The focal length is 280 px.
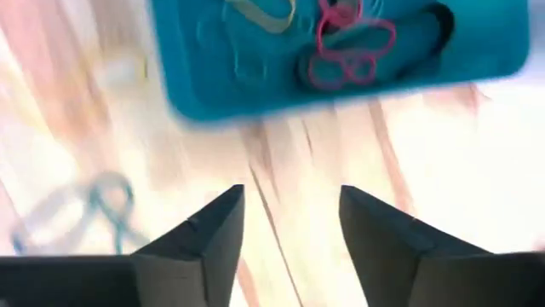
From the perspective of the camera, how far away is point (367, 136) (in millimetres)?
254

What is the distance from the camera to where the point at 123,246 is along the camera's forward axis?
223 millimetres

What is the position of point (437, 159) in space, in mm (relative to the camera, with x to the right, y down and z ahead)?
(163, 5, 270)

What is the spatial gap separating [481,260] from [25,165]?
0.27 meters

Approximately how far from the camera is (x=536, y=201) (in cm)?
29.9

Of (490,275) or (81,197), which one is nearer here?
(490,275)

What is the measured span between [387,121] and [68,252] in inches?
11.43

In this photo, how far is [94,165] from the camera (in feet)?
0.70

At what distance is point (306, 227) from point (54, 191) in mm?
205

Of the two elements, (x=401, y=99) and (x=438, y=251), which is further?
(x=401, y=99)

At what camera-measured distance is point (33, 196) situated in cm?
20.7

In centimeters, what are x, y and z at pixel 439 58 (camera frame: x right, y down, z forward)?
(15.6, -8.8, 25.3)

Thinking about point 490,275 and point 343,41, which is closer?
point 490,275

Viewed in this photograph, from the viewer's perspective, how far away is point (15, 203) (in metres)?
0.20

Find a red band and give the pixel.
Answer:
(346, 52)

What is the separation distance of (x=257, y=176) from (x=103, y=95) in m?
0.14

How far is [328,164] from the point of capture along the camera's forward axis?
24.9 centimetres

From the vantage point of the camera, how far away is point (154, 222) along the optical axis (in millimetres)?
226
